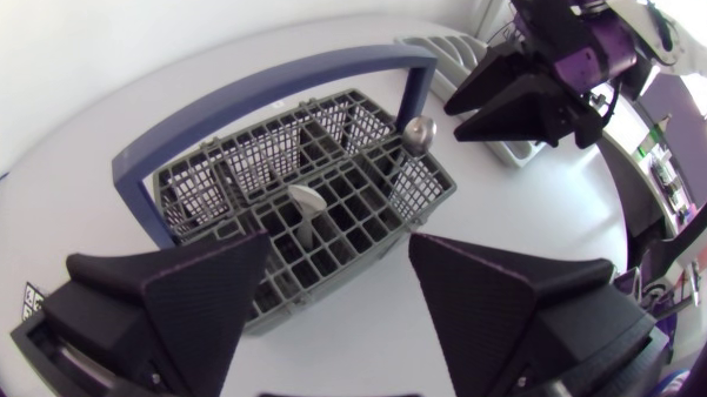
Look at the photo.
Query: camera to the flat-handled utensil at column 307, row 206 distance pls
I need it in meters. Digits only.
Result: 0.180
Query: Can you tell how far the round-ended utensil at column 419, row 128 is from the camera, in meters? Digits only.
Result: 0.213
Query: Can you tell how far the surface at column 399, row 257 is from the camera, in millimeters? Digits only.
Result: 305
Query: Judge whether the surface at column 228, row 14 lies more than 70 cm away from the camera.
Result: no
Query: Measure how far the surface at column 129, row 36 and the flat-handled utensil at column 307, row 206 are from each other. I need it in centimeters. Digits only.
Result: 53.6
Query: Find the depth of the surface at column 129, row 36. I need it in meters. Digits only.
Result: 0.312
